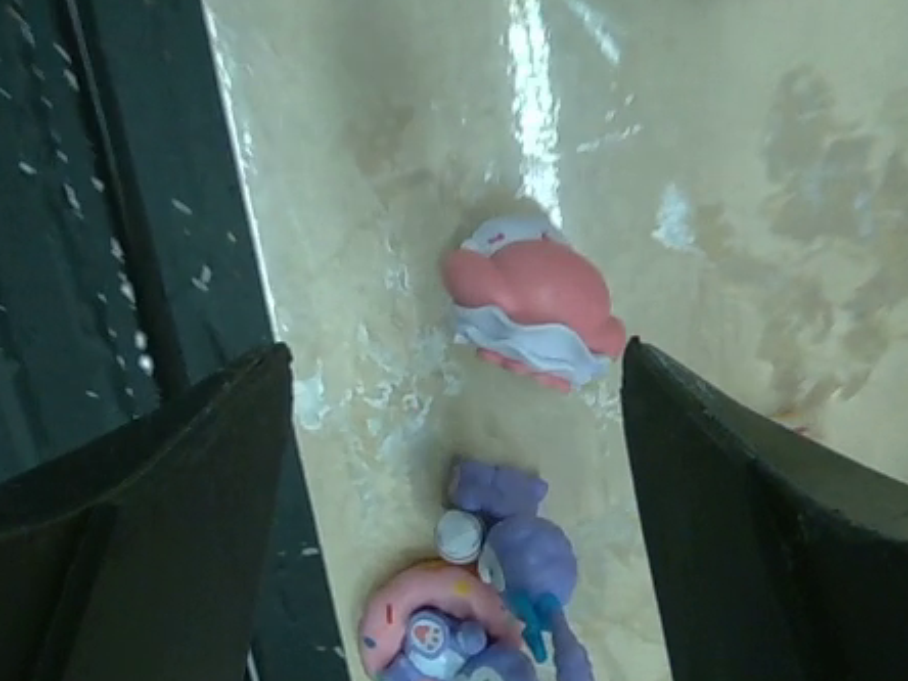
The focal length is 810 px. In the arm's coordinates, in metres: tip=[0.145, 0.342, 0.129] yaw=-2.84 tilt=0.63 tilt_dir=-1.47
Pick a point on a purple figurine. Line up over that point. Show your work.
Purple figurine: pixel (442, 643)
Spot straight below the gripper: (407, 222)
Offset right in the image ≈ 0.008 m
Offset up in the image ≈ -0.147 m
Image right, in the arm's axes = (cos(yaw), sin(yaw)) = (cos(-2.84), sin(-2.84)) = (-0.955, -0.297)
Image up, in the arm's axes = (-sin(yaw), cos(yaw)) = (0.297, -0.955)
Move = offset right * image right + offset up * image up = 0.008 * (-0.955, -0.297) + (-0.147) * (0.297, -0.955) = (-0.051, 0.138) m
New position = tip + move = (0.145, 0.342) + (-0.051, 0.138) = (0.094, 0.480) m
Distance to move = sqrt((-0.051)^2 + 0.138^2) = 0.147 m
Lined up already (within 0.02 m)? 0.147 >= 0.02, so no
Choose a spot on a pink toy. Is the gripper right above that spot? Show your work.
Pink toy: pixel (530, 299)
Spot straight below the gripper: (407, 222)
Offset right in the image ≈ 0.029 m
Offset up in the image ≈ -0.011 m
Image right, in the arm's axes = (cos(yaw), sin(yaw)) = (cos(-2.84), sin(-2.84)) = (-0.955, -0.297)
Image up, in the arm's axes = (-sin(yaw), cos(yaw)) = (0.297, -0.955)
Move = offset right * image right + offset up * image up = 0.029 * (-0.955, -0.297) + (-0.011) * (0.297, -0.955) = (-0.031, 0.002) m
New position = tip + move = (0.145, 0.342) + (-0.031, 0.002) = (0.114, 0.344) m
Distance to move = sqrt((-0.031)^2 + 0.002^2) = 0.031 m
Lined up (within 0.02 m)? 0.031 >= 0.02, so no
